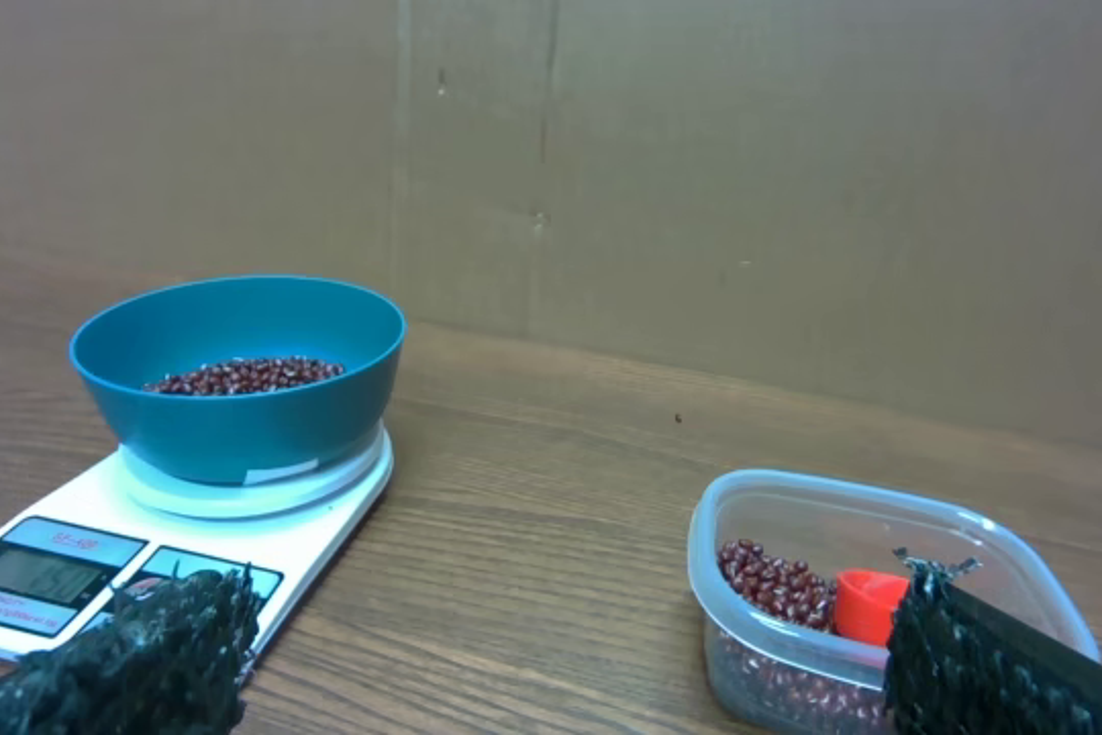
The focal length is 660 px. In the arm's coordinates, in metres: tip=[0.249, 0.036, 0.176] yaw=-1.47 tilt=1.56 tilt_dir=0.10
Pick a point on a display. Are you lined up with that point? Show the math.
Display: at (41, 574)
Where the gripper would land if it went straight down: below the picture
Error right in the picture ~ -0.229 m
Error up in the picture ~ 0.158 m
Picture right, in the arm's axes = (cos(yaw), sin(yaw)) = (cos(-1.47), sin(-1.47)) = (0.101, -0.995)
Picture up, in the arm's axes = (-sin(yaw), cos(yaw)) = (0.995, 0.101)
Move = error right * picture right + error up * picture up = -0.229 * (0.101, -0.995) + 0.158 * (0.995, 0.101) = (0.134, 0.244) m
Target = tip + move = (0.249, 0.036) + (0.134, 0.244) = (0.383, 0.280) m
Length of the move = sqrt(0.134**2 + 0.244**2) = 0.278 m
Lined up (within 0.02 m)? 0.278 >= 0.02, so no
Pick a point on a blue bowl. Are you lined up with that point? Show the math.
Blue bowl: at (223, 439)
Where the gripper would land if it went straight down: below the picture
Error right in the picture ~ -0.156 m
Error up in the picture ~ 0.191 m
Picture right, in the arm's axes = (cos(yaw), sin(yaw)) = (cos(-1.47), sin(-1.47)) = (0.101, -0.995)
Picture up, in the arm's axes = (-sin(yaw), cos(yaw)) = (0.995, 0.101)
Move = error right * picture right + error up * picture up = -0.156 * (0.101, -0.995) + 0.191 * (0.995, 0.101) = (0.174, 0.175) m
Target = tip + move = (0.249, 0.036) + (0.174, 0.175) = (0.423, 0.211) m
Length of the move = sqrt(0.174**2 + 0.175**2) = 0.247 m
Lined up (within 0.02 m)? 0.247 >= 0.02, so no
